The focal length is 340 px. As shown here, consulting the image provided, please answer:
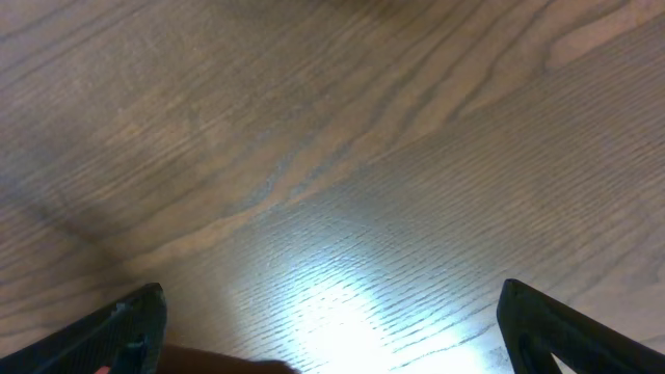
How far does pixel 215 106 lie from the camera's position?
26.6cm

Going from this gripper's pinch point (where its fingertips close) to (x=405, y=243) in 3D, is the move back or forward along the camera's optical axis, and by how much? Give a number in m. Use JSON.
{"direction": "forward", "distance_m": 0.172}

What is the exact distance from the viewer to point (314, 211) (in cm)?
27.0

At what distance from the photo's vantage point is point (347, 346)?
283mm

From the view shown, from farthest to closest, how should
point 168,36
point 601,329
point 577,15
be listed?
point 168,36, point 577,15, point 601,329

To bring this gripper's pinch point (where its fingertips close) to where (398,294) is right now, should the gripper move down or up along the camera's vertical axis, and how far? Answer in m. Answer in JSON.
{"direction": "down", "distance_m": 0.053}

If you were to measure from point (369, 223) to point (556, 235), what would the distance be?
14.2 centimetres

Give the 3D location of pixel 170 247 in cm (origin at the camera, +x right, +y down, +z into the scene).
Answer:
(-13.5, 5.3, 28.6)

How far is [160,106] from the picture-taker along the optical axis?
10.65 inches

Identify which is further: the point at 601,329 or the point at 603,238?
the point at 603,238

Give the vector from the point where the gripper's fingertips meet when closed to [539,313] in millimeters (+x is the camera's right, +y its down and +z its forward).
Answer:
(49, -5, -18)

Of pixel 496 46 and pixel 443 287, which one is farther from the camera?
pixel 443 287

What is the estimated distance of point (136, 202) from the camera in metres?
0.284

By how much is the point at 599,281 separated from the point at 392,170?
179mm

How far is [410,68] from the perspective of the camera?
248mm

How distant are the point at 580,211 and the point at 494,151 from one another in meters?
0.079

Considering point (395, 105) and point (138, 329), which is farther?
point (395, 105)

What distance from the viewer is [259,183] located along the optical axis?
0.271 meters

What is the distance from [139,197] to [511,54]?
312 mm

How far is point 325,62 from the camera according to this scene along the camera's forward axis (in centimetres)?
25.4

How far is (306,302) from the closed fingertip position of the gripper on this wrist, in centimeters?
19.8

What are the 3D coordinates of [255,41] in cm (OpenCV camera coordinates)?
(-5.7, -11.0, 25.6)

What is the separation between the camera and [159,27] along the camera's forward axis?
0.262 m

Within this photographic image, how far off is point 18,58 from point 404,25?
0.314 metres

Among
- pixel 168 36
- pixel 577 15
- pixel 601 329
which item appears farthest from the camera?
pixel 168 36

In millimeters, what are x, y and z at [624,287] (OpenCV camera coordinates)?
(225, 78, 254)

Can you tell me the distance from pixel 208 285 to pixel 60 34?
0.779ft
